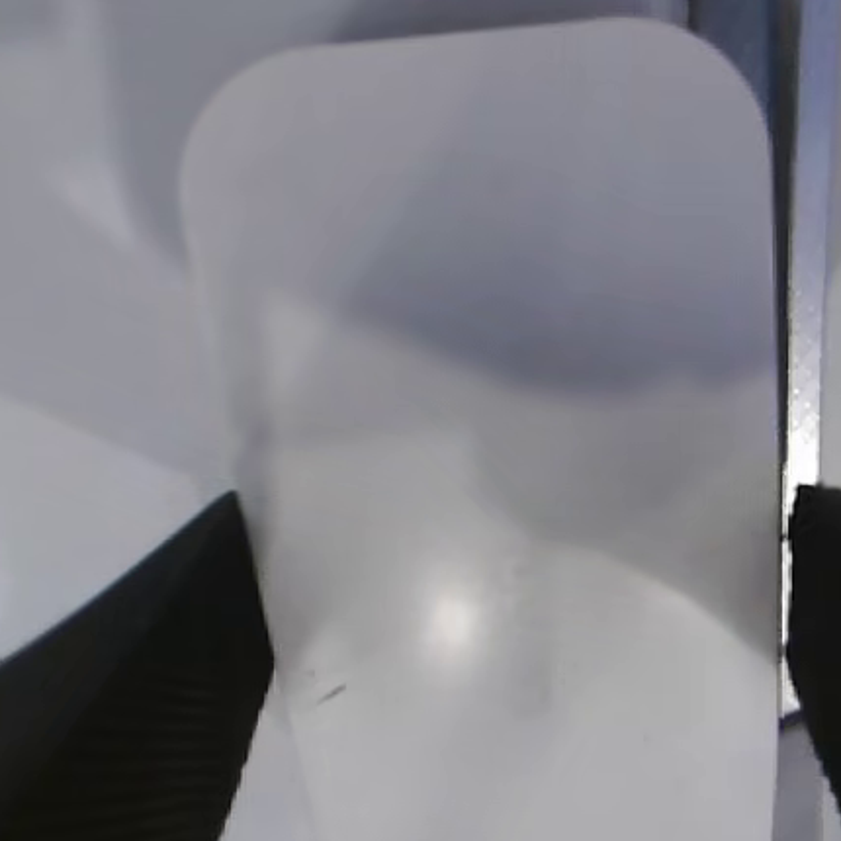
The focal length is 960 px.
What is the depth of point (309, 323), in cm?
10.8
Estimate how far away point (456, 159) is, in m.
0.105
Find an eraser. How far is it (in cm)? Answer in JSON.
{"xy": [497, 286], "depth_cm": 10.7}
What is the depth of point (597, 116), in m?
0.104
